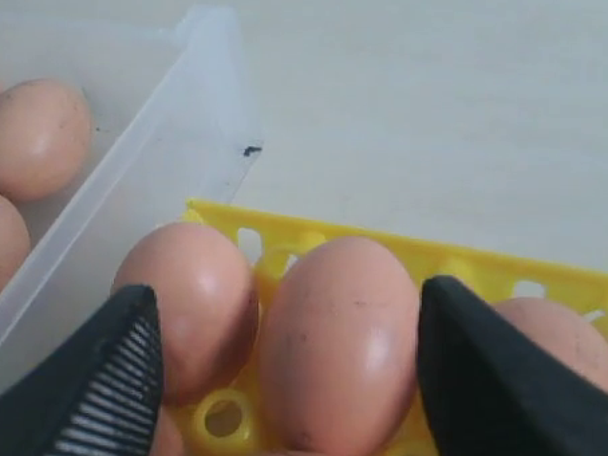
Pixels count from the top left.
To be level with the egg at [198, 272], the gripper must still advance 0.048 meters.
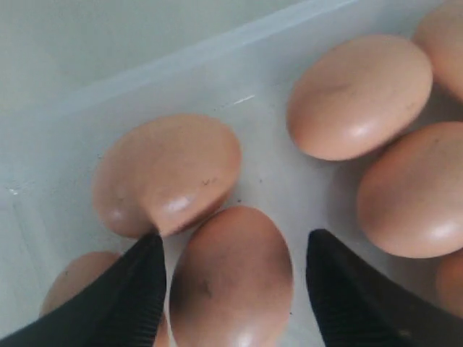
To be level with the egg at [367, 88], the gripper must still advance 0.027 meters.
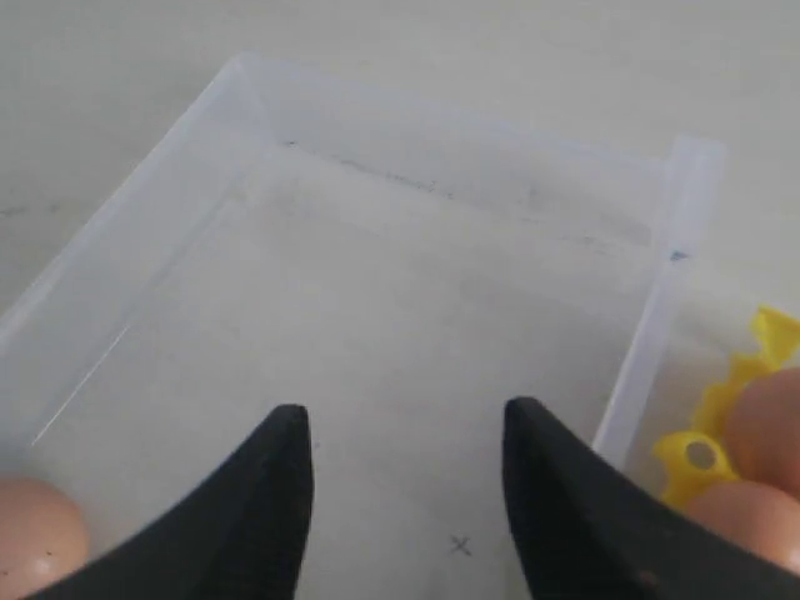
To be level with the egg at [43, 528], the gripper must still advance 0.095 meters.
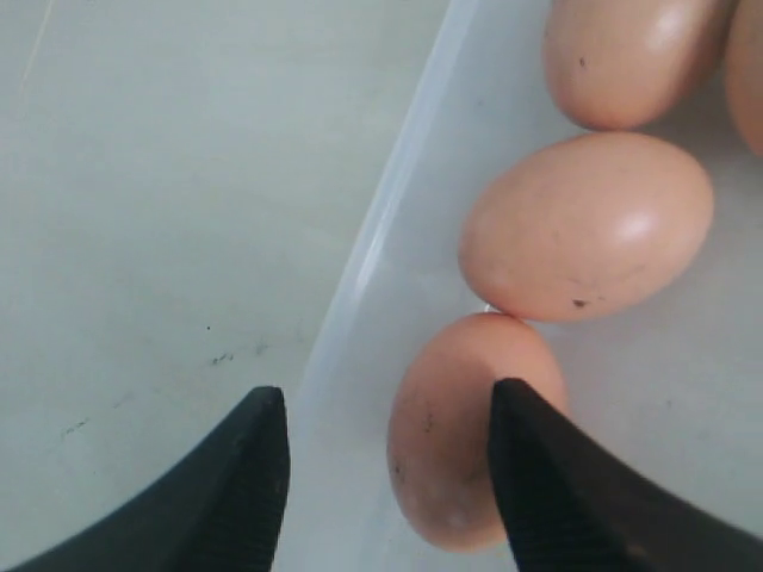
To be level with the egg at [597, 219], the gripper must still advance 0.013 meters.
